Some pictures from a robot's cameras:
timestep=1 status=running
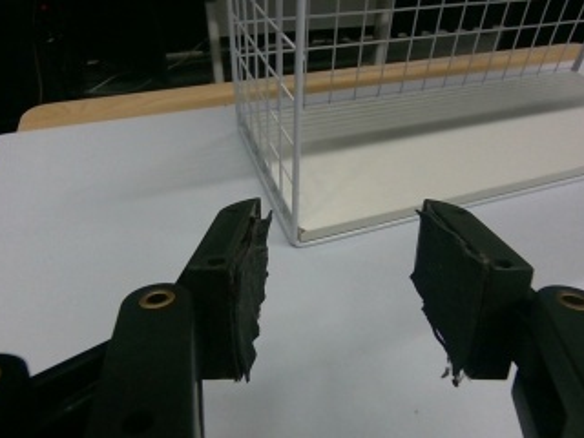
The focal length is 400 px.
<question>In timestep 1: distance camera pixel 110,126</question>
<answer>370 mm</answer>
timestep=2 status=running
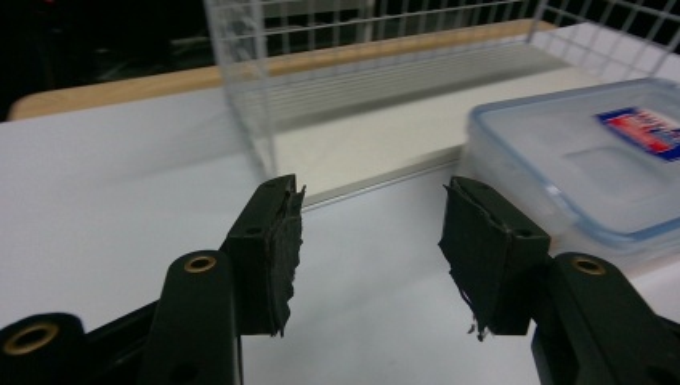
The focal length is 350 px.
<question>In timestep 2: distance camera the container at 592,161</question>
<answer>197 mm</answer>
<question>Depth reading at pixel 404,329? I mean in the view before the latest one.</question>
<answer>215 mm</answer>
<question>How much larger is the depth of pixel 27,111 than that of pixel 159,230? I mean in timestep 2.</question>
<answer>132 mm</answer>
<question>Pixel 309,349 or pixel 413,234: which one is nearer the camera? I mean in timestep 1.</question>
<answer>Pixel 309,349</answer>
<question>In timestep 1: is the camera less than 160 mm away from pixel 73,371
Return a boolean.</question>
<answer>True</answer>
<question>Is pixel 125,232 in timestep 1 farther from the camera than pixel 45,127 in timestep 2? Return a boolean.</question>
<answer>False</answer>
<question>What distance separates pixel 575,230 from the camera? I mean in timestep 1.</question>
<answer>272 mm</answer>
